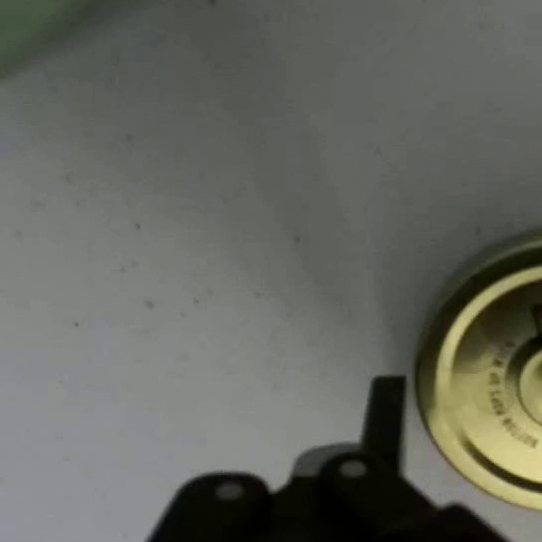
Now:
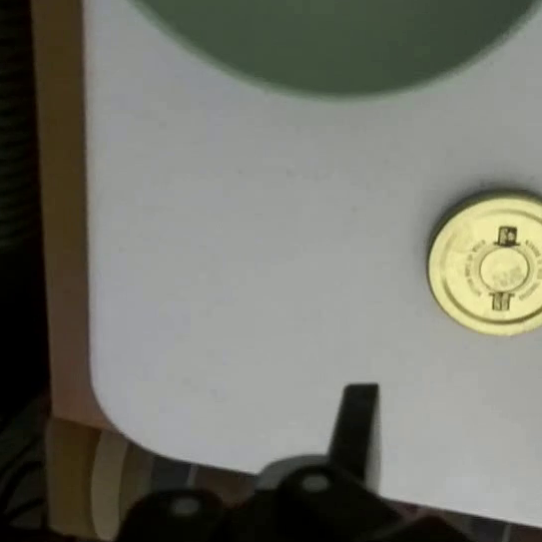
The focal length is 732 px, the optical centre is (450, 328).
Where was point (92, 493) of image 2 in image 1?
out of view
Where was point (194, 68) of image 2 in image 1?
out of view
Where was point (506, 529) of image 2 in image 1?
out of view
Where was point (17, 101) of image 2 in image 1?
out of view
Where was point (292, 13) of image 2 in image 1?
out of view
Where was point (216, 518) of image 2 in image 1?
on the gripper
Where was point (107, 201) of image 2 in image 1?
out of view
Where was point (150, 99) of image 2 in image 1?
out of view
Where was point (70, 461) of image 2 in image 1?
out of view
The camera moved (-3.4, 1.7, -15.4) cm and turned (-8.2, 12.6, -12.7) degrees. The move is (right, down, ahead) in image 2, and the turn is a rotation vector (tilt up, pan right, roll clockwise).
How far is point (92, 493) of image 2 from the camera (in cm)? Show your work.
In image 1: out of view, so can't triangulate
Estimated depth ≈ 46.8 cm
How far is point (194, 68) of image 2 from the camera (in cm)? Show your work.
In image 1: out of view, so can't triangulate
Estimated depth ≈ 28.3 cm
